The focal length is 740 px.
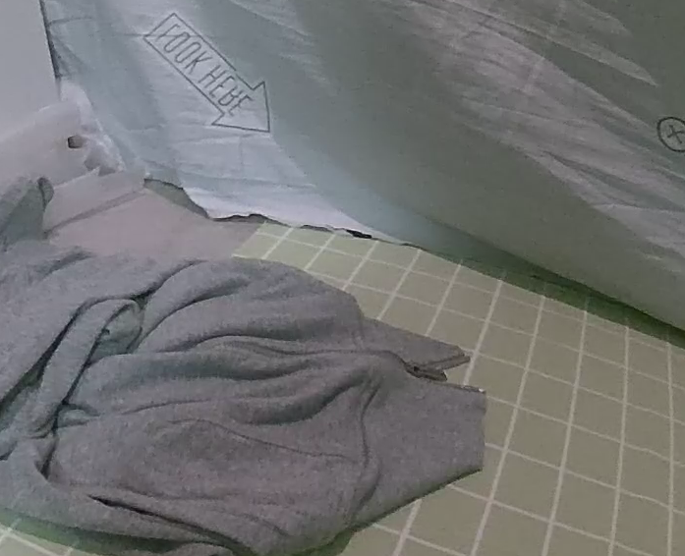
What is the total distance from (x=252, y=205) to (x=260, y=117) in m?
0.077

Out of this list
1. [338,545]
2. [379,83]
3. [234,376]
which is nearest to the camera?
[338,545]

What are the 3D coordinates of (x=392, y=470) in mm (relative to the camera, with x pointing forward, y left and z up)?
(356, -26, -95)

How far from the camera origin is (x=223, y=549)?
0.288 m

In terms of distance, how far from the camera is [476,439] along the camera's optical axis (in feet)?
1.286

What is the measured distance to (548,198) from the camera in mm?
514

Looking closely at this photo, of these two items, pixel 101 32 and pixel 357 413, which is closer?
pixel 357 413

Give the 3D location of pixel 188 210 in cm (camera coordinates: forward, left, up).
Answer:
(59.8, 12.6, 5.8)

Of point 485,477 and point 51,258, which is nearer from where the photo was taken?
point 485,477

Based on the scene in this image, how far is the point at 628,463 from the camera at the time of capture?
0.393 meters

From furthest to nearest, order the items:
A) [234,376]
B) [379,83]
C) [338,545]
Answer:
[379,83], [234,376], [338,545]

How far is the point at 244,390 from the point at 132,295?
0.317 feet

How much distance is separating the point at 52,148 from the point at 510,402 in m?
0.408

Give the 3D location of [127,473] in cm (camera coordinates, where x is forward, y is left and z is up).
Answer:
(31.9, 10.0, -9.0)

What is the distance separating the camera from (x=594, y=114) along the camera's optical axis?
469 millimetres

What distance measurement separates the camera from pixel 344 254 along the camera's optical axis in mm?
561

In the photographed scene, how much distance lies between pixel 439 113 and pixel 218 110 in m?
0.173

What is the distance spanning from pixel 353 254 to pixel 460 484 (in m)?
0.237

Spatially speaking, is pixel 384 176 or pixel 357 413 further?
pixel 384 176

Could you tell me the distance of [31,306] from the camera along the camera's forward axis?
39.7cm

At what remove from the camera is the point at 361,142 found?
0.544m

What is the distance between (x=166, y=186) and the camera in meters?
0.608

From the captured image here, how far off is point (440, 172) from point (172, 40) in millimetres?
225
